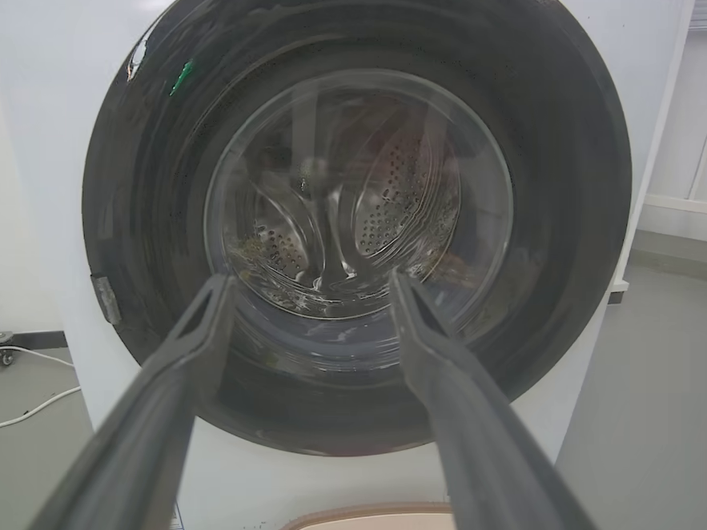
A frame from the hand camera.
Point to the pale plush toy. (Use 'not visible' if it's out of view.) not visible
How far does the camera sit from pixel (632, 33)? Roughly 14.5 inches.
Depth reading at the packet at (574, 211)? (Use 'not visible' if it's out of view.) not visible
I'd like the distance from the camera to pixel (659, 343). The depth is 42.9 inches.
